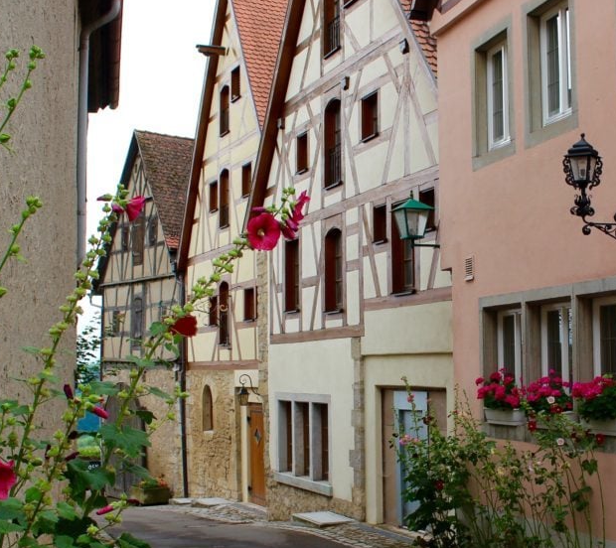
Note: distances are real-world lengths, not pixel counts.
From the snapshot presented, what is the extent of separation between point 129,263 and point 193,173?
495 centimetres

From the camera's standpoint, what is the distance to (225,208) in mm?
22274

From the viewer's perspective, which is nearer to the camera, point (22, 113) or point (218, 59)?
point (22, 113)

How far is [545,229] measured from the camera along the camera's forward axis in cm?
954

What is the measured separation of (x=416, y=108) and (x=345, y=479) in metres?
5.80

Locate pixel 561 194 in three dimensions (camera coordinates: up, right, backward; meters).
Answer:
(0.73, 2.29, -9.30)

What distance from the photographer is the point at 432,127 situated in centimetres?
1326

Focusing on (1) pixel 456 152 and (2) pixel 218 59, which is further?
(2) pixel 218 59

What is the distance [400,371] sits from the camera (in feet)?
45.9

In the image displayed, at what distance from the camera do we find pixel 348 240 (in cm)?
1581

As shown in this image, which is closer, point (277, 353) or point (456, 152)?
point (456, 152)

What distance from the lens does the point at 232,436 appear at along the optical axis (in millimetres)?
22271

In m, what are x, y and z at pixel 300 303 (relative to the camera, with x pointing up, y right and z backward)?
(-0.51, -0.13, -18.04)

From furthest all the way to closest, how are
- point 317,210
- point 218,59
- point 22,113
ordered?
point 218,59
point 317,210
point 22,113

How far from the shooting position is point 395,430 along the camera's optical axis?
1424 centimetres

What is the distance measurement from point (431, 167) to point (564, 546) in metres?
5.72

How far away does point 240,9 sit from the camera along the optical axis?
2259 centimetres

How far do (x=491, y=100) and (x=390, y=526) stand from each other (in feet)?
20.9

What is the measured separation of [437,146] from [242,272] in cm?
919

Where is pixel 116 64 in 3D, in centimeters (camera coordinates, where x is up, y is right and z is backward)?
(235, -213, -1196)

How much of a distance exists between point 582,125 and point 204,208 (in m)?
15.4

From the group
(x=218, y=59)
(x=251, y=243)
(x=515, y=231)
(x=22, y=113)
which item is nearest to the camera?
(x=251, y=243)

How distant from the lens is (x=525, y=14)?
33.3ft
